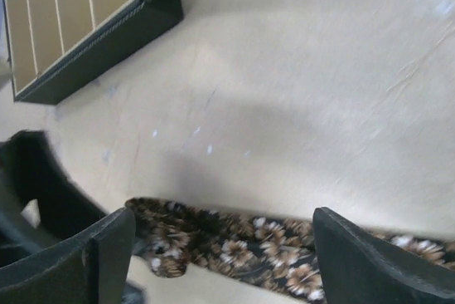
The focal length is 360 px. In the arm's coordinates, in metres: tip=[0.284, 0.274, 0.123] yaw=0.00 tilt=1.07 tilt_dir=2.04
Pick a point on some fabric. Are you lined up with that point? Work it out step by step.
Fabric: pixel (255, 248)
Where the gripper would land if lowered straight down: (333, 201)
Error right in the image: about -0.057 m
Error up in the image: about -0.036 m
Image right, in the arm's axes = (cos(yaw), sin(yaw)) = (cos(0.00), sin(0.00)) = (1.000, 0.000)
Image up, in the arm's axes = (-sin(yaw), cos(yaw)) = (0.000, 1.000)
Move = error right * image right + error up * image up = -0.057 * (1.000, 0.000) + (-0.036) * (0.000, 1.000) = (-0.057, -0.036) m
New position = tip + move = (0.284, 0.274) + (-0.057, -0.036) = (0.227, 0.238) m
Length of the move = sqrt((-0.057)^2 + (-0.036)^2) = 0.067 m
Lined up (within 0.02 m)? 0.067 >= 0.02, so no
